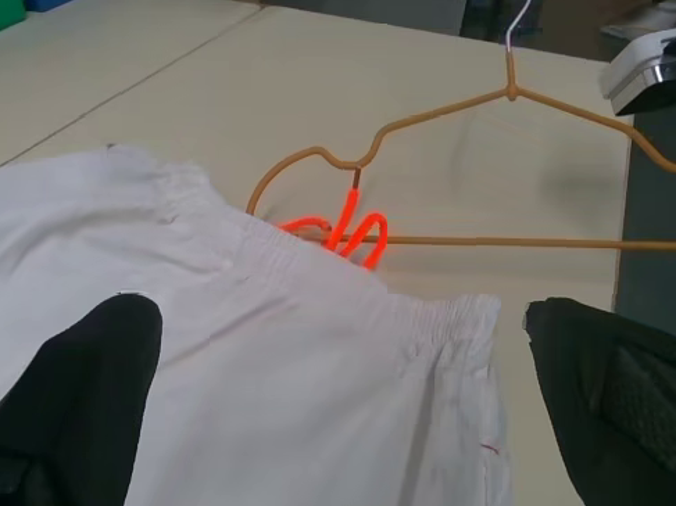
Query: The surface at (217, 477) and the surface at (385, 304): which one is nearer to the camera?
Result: surface at (217, 477)
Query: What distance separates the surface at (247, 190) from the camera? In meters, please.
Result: 0.33
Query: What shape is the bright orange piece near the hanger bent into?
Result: It is bent into a wavy zigzag with rounded loops.
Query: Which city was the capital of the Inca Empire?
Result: Cusco was the capital of the Inca Empire.
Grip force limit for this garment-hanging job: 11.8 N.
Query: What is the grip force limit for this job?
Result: The grip force limit is 11.8 N.
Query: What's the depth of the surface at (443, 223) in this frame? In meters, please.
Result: 0.32
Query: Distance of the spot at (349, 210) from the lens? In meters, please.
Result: 0.31
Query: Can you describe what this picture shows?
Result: A white garment with a gathered elastic edge lies on a pale table beside a tan hanger with a bright orange piece attached, with dark gripper fingers on either side.
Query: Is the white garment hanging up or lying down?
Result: It is lying down on the table.
